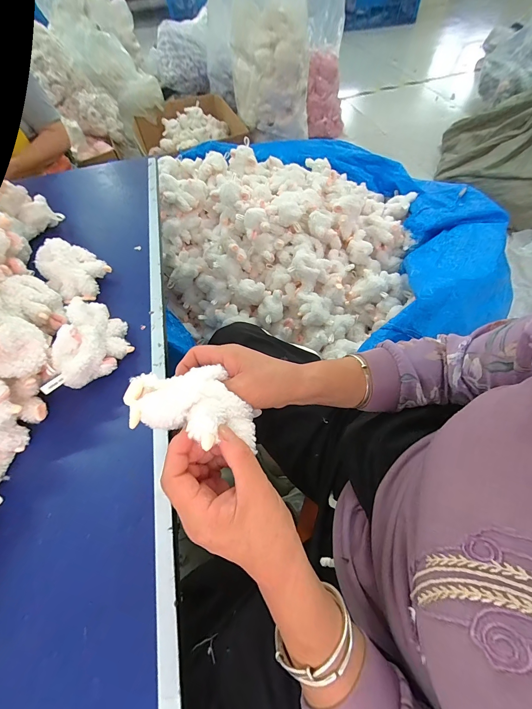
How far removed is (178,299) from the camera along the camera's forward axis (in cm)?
100.5

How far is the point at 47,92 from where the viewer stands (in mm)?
1183

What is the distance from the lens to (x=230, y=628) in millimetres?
405

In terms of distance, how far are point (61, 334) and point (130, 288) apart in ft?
0.538

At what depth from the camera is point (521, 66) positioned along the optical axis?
1511 millimetres

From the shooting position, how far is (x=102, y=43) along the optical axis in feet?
4.246

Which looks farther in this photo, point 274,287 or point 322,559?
point 274,287

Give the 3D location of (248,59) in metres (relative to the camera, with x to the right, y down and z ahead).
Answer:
(-0.065, -1.109, 1.111)

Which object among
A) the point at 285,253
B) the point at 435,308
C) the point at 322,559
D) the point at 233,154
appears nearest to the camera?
the point at 322,559

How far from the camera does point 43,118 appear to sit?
0.894 metres

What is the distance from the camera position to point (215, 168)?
3.081 ft

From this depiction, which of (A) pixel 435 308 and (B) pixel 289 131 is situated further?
(B) pixel 289 131

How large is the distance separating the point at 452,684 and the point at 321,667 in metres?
0.088

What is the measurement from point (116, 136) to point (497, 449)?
1.788m

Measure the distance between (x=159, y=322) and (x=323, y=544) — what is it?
399 mm

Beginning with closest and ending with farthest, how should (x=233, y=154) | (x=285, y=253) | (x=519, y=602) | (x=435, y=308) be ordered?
(x=519, y=602) < (x=435, y=308) < (x=285, y=253) < (x=233, y=154)

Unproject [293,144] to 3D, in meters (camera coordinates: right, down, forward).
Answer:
(0.112, -0.852, 1.200)

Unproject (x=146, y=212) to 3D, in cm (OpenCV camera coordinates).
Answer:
(-25.4, -30.2, 62.6)

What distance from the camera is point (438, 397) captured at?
14.01 inches

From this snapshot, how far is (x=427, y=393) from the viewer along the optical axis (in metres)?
0.355

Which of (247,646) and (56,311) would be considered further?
(56,311)

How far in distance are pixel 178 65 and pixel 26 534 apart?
7.039 ft

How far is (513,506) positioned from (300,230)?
0.814 m
